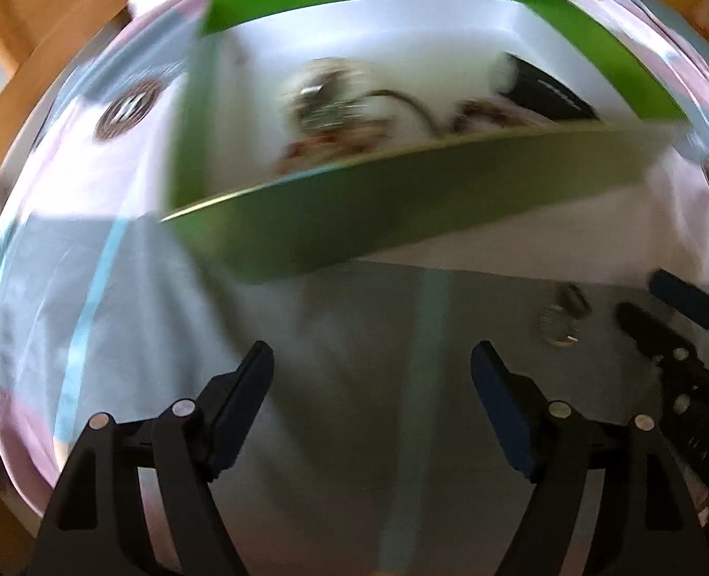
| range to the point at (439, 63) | 19.4 centimetres |
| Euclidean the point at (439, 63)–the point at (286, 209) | 19.4 centimetres |
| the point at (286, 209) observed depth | 9.7 centimetres |
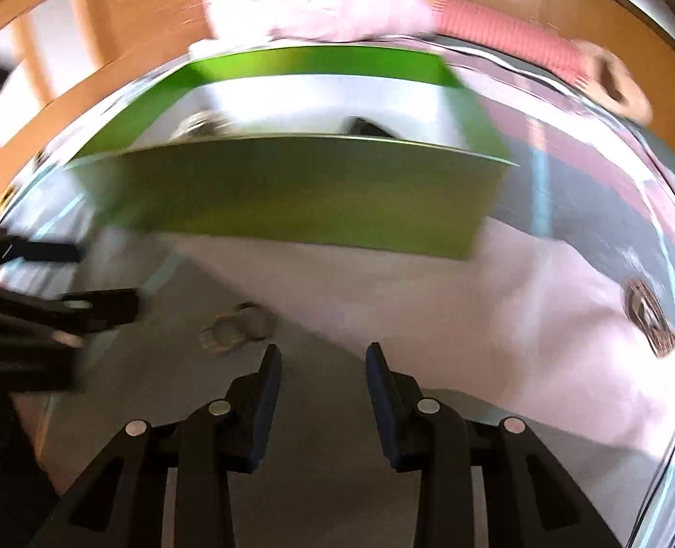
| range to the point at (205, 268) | 16.4 centimetres |
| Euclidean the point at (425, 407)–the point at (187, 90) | 35.4 centimetres |
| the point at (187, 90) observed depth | 24.7 centimetres |
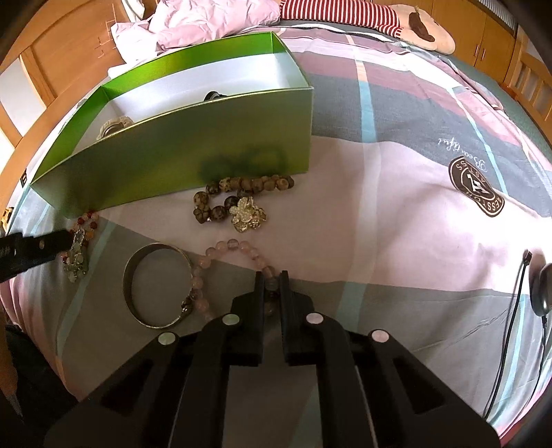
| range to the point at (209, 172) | 14.7 centimetres |
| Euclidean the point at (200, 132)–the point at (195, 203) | 5.8 centimetres |
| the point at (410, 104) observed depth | 20.9 centimetres |
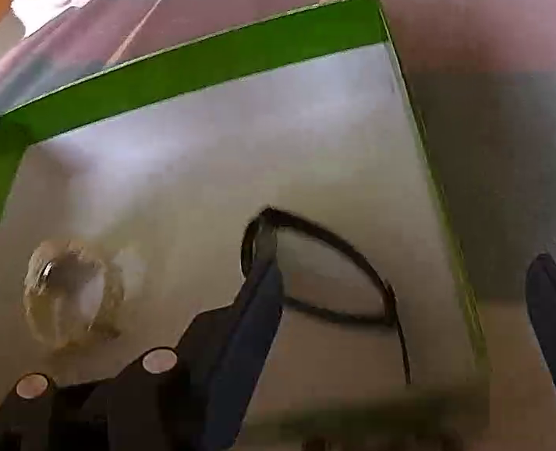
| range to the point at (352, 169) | 26.1 centimetres |
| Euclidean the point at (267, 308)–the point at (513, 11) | 30.2 centimetres |
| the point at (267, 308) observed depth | 10.8 centimetres |
